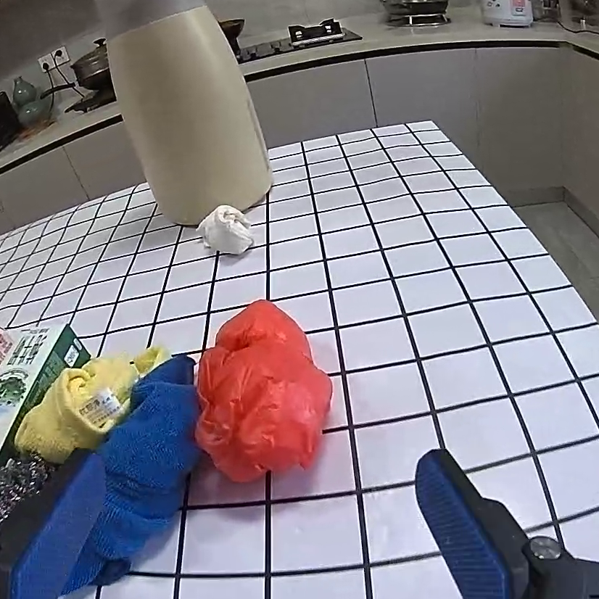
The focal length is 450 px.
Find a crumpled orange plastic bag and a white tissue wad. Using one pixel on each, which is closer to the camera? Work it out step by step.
Crumpled orange plastic bag: pixel (261, 395), depth ~ 19.9 cm
White tissue wad: pixel (226, 228), depth ~ 36.2 cm
Compare the depths: 19.9 < 36.2
Closer: crumpled orange plastic bag
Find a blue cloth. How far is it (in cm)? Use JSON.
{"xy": [146, 456], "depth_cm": 19.9}
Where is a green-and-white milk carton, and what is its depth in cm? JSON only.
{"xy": [14, 403], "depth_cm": 26.6}
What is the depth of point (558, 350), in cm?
22.4
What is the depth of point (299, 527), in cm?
20.0
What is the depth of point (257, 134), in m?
0.415
